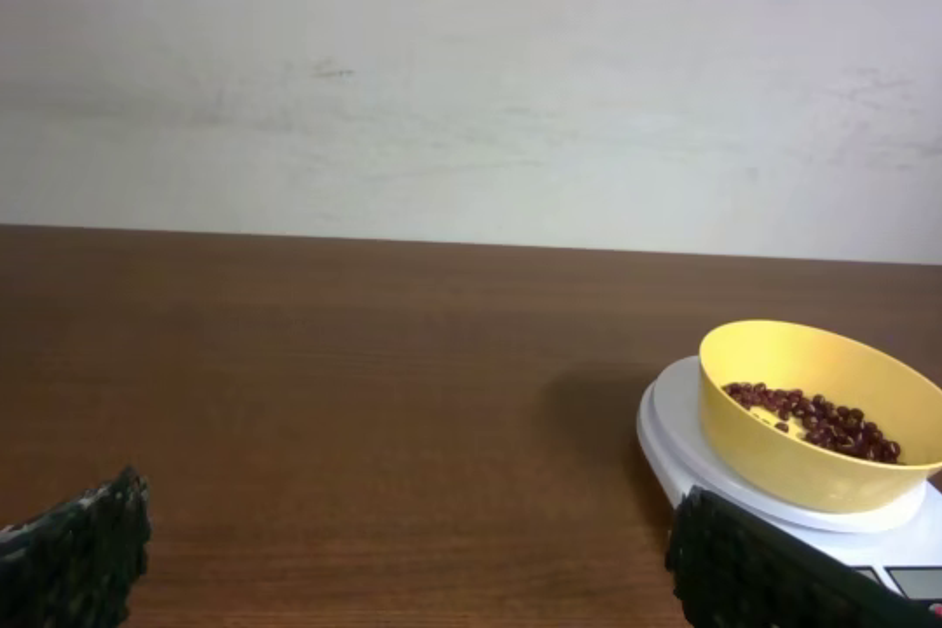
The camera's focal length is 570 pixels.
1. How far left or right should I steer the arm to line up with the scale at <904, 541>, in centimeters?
right 24.4 cm
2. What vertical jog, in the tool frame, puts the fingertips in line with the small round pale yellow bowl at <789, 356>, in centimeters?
down 10.1 cm
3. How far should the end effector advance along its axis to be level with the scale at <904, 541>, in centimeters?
13.3 cm
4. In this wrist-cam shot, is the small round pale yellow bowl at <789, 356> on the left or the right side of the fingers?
right
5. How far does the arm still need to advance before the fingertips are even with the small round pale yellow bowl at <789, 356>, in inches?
8.9 in
